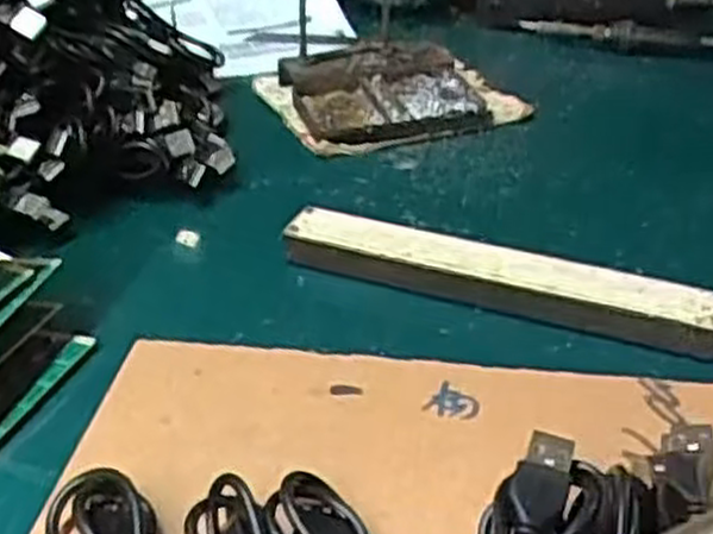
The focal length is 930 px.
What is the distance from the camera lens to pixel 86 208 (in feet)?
1.547

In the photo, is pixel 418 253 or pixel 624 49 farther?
pixel 624 49

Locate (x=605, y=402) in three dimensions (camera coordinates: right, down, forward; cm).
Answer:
(8.4, 4.6, 31.4)

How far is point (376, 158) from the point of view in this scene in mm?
546

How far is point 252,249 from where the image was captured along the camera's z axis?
0.477 metres

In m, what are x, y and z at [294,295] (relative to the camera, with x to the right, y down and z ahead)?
(-0.028, 0.013, 0.433)

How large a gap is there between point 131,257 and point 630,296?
0.784 feet

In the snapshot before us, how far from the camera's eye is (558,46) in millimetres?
698

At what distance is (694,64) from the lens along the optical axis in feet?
2.191

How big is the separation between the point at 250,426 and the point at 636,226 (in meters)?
0.266

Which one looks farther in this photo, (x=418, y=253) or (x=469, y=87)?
(x=469, y=87)

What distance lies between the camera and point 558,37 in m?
0.704

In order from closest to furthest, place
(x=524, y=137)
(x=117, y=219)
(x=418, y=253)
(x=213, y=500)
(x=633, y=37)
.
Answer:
(x=213, y=500) < (x=418, y=253) < (x=117, y=219) < (x=524, y=137) < (x=633, y=37)

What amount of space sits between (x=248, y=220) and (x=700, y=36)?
384 millimetres

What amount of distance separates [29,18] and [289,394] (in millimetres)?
252

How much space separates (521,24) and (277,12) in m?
0.189

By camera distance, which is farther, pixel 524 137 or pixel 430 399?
pixel 524 137

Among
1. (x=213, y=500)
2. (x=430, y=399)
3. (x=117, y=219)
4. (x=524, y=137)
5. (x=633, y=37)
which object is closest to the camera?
(x=213, y=500)

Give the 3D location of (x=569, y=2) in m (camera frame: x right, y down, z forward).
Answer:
(0.163, -0.202, 0.697)

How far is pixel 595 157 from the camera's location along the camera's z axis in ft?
1.818

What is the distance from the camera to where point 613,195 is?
51.4cm

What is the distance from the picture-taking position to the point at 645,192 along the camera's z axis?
1.694ft

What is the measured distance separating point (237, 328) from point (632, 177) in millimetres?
256
